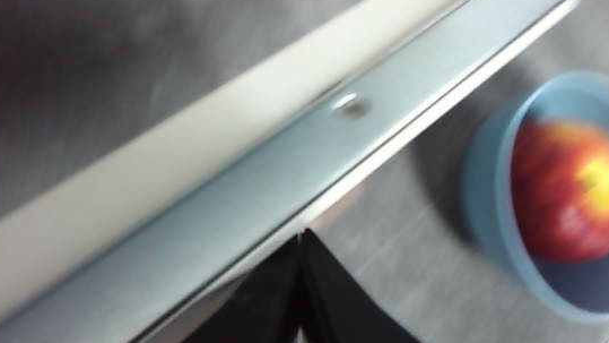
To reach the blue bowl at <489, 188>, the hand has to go right.
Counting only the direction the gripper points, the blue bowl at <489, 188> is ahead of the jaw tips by 12 cm.
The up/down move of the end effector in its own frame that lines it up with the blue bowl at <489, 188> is 5 cm down.
